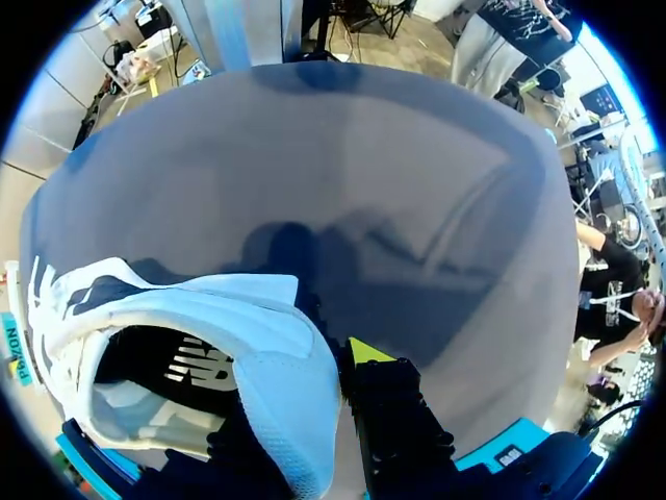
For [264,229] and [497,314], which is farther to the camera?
[497,314]

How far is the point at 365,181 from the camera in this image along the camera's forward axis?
207mm

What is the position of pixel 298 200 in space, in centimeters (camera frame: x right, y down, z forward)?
(-3.1, -5.0, 19.8)

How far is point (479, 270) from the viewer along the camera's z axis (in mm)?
218

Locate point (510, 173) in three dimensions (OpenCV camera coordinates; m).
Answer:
(0.274, -0.125, 0.236)

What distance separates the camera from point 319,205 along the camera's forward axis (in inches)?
7.88

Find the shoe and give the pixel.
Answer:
(199, 306)

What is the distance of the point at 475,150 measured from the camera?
0.228 metres

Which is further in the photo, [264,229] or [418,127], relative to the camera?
[418,127]

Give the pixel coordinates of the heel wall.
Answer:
[276,365]

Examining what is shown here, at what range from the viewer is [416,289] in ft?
0.680

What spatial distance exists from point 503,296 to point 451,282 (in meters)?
0.101

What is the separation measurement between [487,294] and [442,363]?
10.0 cm

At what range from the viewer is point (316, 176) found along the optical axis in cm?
20.1

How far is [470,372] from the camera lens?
0.213m

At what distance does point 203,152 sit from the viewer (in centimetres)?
18.9

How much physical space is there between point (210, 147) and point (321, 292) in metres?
0.191

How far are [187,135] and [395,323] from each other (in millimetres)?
308
